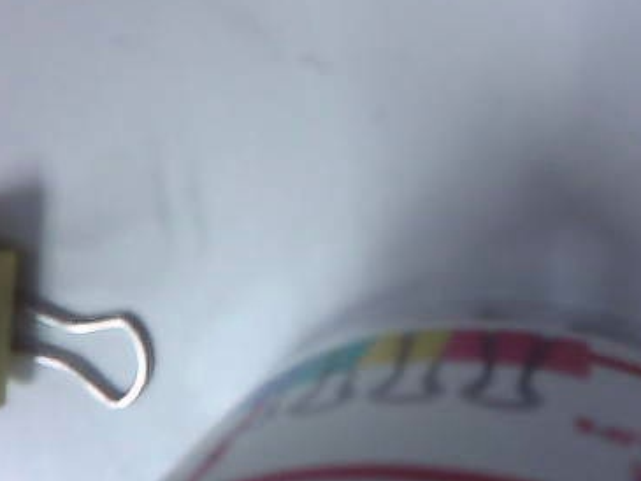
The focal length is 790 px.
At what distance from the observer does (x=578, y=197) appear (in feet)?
0.284

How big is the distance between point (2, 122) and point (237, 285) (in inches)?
1.48

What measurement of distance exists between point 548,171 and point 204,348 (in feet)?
0.170

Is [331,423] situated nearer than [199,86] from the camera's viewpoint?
Yes

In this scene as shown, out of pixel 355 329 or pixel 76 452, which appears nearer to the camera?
pixel 355 329

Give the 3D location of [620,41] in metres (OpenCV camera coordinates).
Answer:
(0.031, -0.021, 0.081)

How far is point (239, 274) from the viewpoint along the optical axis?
104 mm

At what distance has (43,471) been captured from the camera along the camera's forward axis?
12.6cm

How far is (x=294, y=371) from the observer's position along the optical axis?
9.5 centimetres

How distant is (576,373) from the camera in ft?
0.241

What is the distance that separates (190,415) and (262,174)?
0.037 m

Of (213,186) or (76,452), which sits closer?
(213,186)

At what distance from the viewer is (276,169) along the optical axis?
98 millimetres

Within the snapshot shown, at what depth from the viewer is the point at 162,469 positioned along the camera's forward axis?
0.118 metres

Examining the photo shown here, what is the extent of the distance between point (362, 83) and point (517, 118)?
18 mm

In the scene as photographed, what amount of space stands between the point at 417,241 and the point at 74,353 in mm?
54

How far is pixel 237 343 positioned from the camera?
0.107 meters

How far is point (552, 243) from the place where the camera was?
8.9 centimetres

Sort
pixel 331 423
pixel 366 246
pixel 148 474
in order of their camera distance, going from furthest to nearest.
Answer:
pixel 148 474
pixel 366 246
pixel 331 423

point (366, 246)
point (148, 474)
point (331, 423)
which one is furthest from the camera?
point (148, 474)

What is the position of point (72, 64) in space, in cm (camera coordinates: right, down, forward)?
(-3.1, -2.2, 10.3)

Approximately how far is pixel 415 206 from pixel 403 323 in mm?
15

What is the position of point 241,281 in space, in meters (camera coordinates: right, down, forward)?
(-0.010, 0.005, 0.104)
